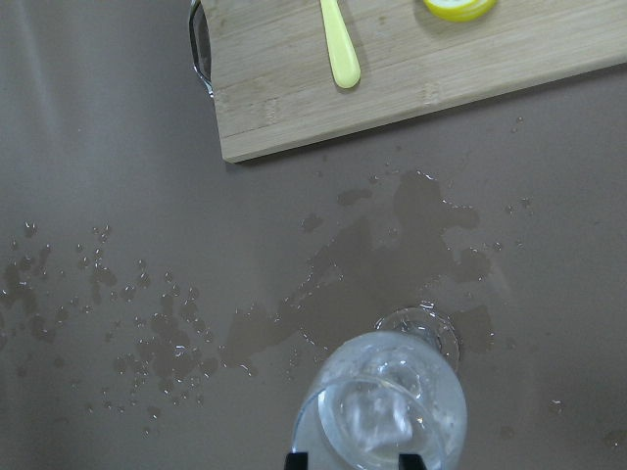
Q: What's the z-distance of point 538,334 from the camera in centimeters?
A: 33.7 centimeters
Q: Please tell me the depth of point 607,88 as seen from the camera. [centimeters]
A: 32.9 centimeters
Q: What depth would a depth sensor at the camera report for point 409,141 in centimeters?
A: 37.2 centimeters
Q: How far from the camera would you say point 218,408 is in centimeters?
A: 41.7 centimeters
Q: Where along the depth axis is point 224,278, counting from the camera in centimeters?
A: 42.0 centimeters
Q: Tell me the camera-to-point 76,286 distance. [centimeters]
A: 47.3 centimeters
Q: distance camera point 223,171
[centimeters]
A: 42.4 centimeters
